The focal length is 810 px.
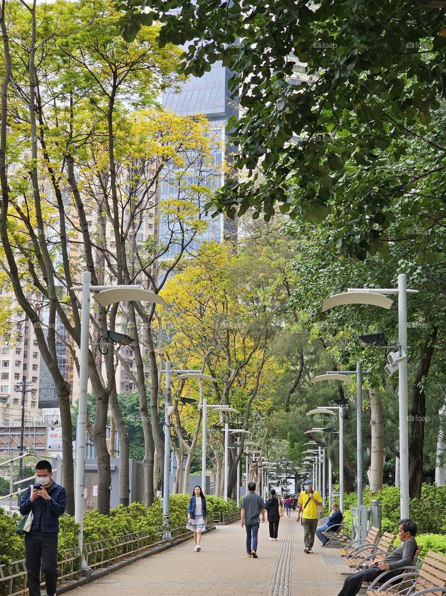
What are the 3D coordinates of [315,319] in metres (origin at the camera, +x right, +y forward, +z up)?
(2.46, 21.31, -0.57)

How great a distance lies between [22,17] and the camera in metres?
16.5

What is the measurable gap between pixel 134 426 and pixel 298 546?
5773 centimetres

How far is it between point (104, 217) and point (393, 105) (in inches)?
611

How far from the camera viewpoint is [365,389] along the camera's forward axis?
28453mm

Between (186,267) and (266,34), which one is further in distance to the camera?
(186,267)

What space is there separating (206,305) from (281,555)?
18.5 meters

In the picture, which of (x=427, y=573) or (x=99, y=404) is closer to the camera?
(x=427, y=573)

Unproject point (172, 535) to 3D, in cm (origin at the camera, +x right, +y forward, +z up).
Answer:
(-141, 2270, -669)

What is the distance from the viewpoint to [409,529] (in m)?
9.72

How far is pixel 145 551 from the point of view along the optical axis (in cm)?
1783

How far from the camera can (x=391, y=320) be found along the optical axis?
19031 mm

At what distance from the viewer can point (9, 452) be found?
214 feet

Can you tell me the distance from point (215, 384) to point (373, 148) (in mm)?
31153

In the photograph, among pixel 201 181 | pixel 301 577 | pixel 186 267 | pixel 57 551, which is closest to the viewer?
pixel 57 551

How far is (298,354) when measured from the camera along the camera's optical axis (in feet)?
119

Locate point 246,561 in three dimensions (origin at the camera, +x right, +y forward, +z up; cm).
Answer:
(48, 1694, -553)

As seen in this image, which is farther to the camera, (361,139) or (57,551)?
(57,551)

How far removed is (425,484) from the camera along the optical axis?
25188 millimetres

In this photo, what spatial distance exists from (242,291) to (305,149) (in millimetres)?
27641

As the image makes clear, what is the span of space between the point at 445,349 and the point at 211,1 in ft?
44.4

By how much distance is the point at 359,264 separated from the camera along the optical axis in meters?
18.1

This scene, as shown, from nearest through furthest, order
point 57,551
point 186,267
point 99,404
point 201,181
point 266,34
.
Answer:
point 266,34, point 57,551, point 99,404, point 201,181, point 186,267
